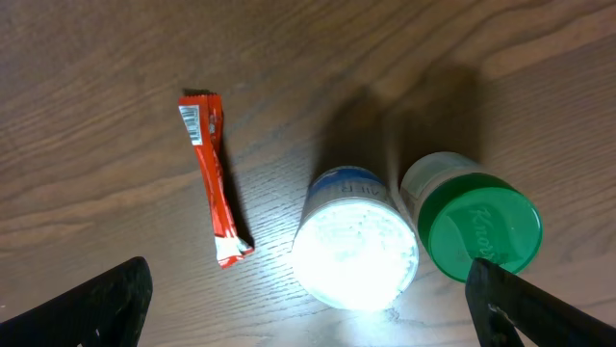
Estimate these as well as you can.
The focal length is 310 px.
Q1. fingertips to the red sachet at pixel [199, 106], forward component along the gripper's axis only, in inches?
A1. Still 6.9in.

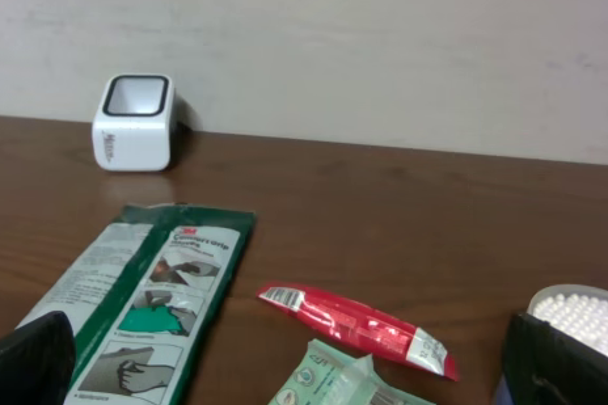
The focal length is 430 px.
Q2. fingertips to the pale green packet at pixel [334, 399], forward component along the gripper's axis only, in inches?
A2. Still 3.8in.

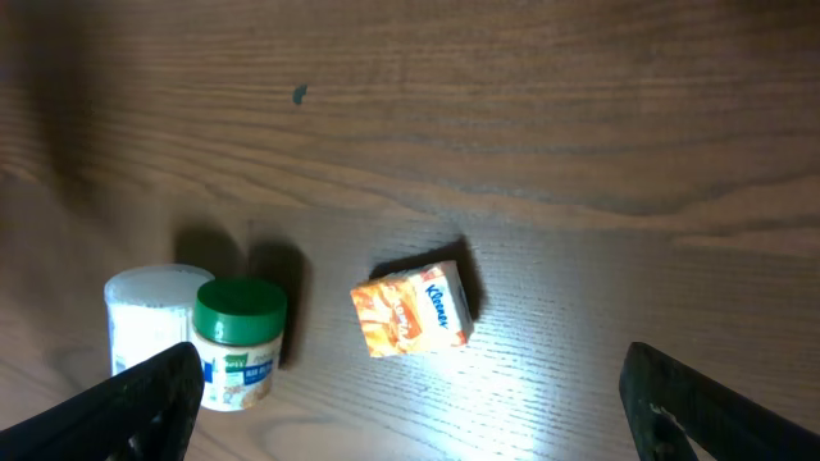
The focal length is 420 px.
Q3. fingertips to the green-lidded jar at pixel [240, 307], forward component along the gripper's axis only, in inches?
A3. Still 6.8in.

